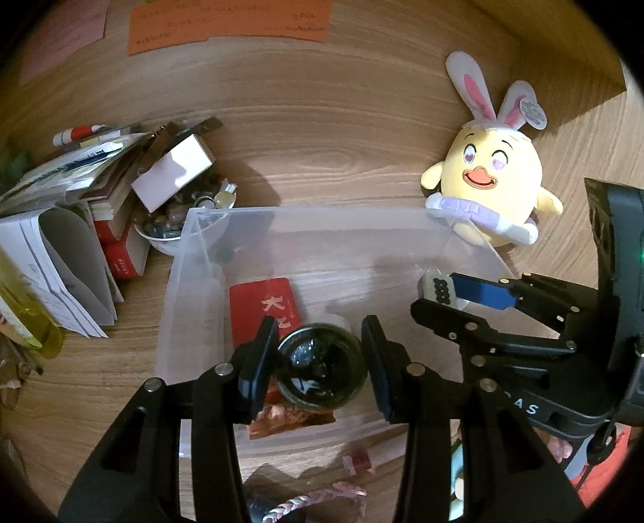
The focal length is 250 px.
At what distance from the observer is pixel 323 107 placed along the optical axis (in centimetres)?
24.1

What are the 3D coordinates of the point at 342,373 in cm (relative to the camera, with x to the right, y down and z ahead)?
(0.9, 4.8, 9.6)

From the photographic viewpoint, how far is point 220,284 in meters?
0.203

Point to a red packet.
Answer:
[264,311]

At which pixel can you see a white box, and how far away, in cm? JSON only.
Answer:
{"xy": [173, 172], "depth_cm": 17.0}

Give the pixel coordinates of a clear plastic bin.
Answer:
[193,281]

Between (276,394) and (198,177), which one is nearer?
(276,394)

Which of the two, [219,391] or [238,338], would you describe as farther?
[238,338]

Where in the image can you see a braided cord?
(317, 497)

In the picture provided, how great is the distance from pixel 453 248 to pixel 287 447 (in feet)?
0.797

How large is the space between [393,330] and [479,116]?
319 millimetres

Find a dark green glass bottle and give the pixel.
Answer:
[322, 371]

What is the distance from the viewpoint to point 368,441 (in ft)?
0.447

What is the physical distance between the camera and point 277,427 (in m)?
0.117

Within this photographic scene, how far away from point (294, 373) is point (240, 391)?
0.033m

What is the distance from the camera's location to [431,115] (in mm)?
280

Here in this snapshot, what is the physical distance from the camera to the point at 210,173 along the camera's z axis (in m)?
0.229

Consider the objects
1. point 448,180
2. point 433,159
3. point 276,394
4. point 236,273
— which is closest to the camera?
point 276,394

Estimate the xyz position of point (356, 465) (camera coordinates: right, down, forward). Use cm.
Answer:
(2.2, 12.8, 11.3)

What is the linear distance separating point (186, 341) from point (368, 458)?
132 mm

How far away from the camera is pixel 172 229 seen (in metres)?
0.181

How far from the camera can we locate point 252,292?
20.7cm
